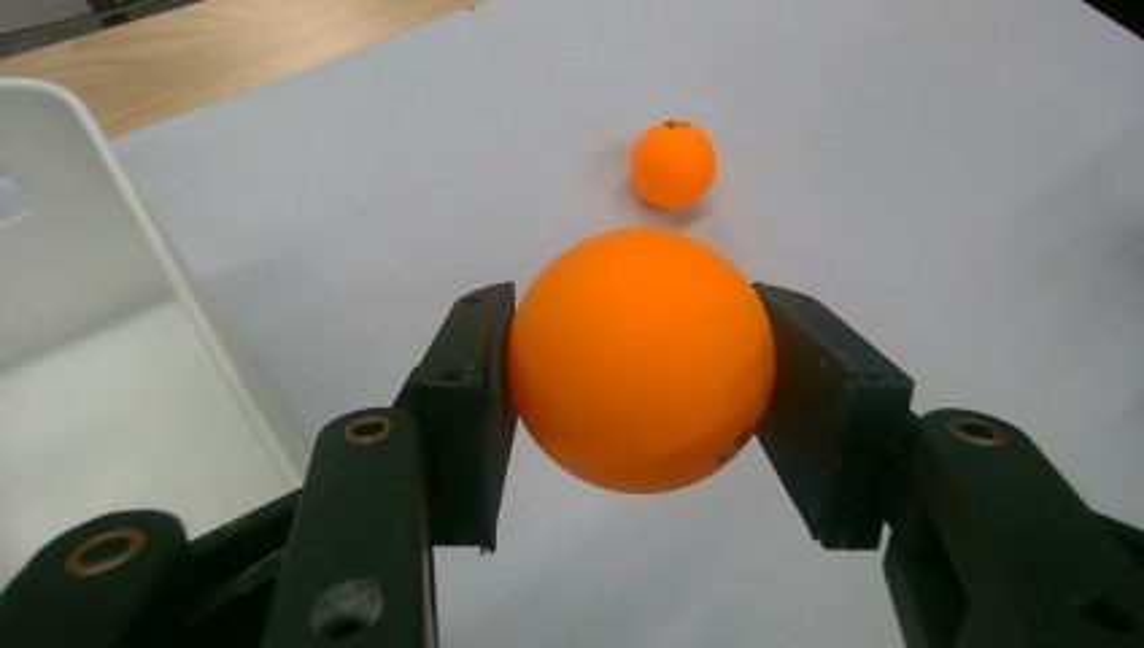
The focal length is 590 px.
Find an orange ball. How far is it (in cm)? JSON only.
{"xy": [673, 155], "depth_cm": 26.2}
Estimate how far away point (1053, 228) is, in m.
0.319
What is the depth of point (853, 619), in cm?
21.5
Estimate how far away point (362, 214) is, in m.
0.268
